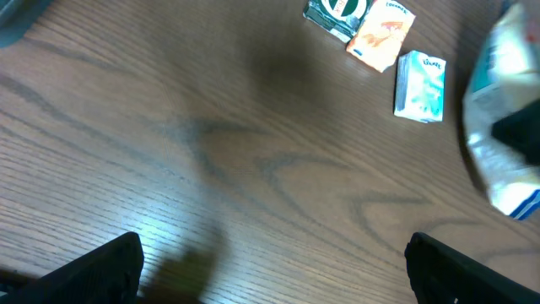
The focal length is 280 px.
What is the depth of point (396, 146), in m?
0.328
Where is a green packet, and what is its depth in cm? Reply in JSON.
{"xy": [336, 13], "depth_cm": 29.0}
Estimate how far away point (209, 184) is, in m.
0.270
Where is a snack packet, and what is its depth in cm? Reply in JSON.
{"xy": [375, 43], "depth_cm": 30.0}
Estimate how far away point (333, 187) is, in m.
0.304
